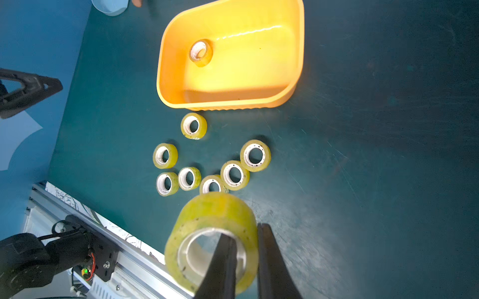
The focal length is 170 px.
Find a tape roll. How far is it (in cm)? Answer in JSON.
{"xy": [253, 144], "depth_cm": 27.8}
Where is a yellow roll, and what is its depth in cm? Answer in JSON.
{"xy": [195, 135], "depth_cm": 31.6}
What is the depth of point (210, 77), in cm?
33.6
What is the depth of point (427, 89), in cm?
22.1
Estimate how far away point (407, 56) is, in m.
0.232
